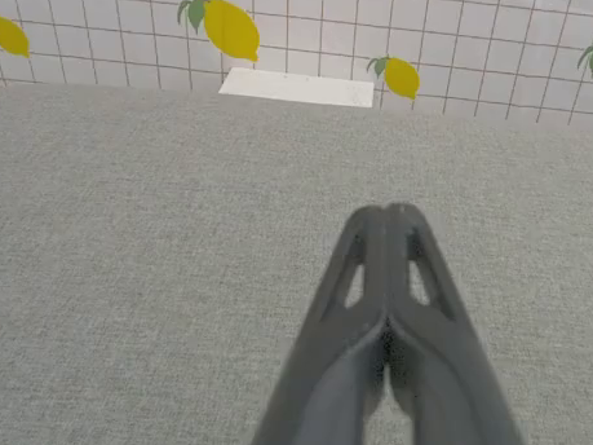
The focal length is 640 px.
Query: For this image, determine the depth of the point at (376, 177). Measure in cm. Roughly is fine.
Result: 36 cm
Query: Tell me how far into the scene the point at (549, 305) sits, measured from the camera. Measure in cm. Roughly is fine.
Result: 27 cm
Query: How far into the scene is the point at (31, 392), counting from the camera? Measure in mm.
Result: 244 mm
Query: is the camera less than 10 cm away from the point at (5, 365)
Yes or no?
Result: no
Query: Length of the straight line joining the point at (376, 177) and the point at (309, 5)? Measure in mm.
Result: 599 mm
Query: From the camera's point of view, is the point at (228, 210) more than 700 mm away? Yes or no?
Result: no
